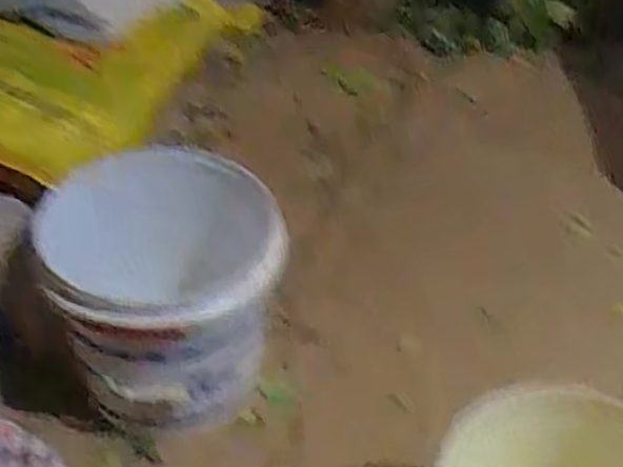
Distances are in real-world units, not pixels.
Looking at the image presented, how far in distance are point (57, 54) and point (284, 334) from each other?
46.9cm

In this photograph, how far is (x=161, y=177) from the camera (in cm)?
87.4

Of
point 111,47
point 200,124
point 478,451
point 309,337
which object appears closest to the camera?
point 478,451

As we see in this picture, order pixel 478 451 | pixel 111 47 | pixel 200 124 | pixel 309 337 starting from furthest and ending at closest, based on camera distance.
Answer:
1. pixel 200 124
2. pixel 309 337
3. pixel 111 47
4. pixel 478 451

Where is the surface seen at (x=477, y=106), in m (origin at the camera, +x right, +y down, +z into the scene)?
(0.361, -0.277, 1.597)

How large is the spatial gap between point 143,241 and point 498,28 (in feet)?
2.851

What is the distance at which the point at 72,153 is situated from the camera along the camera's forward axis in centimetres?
88.5

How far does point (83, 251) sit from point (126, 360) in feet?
0.556

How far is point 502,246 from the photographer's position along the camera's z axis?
1.492 meters

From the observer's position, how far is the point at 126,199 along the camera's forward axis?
880 millimetres

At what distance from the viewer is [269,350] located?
99.7cm

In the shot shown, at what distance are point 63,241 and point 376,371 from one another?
438mm

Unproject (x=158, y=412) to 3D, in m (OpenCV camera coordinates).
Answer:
(-0.164, 0.193, 0.811)

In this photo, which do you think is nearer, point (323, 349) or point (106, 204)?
point (106, 204)

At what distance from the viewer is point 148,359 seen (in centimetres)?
79.4

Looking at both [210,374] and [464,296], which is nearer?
[210,374]

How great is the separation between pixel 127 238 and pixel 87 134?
0.130m

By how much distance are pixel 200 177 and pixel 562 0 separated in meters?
0.914

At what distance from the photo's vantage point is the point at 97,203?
878 mm

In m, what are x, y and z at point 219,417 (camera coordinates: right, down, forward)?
(-0.107, 0.215, 0.878)

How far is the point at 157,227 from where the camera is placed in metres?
0.882

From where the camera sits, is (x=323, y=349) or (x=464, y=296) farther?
(x=464, y=296)

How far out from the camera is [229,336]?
81.0 cm
